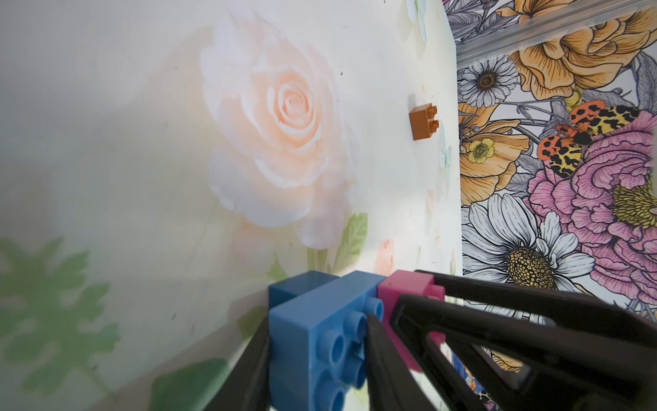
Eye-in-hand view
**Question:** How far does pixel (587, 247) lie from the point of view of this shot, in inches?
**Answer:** Approx. 19.0in.

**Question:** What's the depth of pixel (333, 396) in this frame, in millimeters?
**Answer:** Approx. 76mm.

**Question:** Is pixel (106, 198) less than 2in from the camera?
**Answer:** Nope.

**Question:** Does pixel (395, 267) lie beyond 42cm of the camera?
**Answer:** Nope.

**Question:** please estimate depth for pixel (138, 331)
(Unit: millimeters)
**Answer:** Approx. 70mm.

